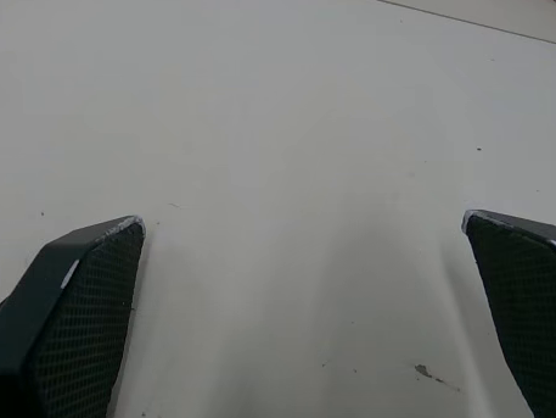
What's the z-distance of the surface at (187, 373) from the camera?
The depth is 8.5 centimetres.
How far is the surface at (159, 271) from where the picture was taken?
Depth: 9.9 centimetres.
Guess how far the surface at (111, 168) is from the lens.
The camera is 11.7 centimetres from the surface at (111, 168).
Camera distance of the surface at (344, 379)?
It's roughly 9.0 centimetres from the lens.
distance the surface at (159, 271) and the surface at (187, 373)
Approximately 2.3 centimetres.
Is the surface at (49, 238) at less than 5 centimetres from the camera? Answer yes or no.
no
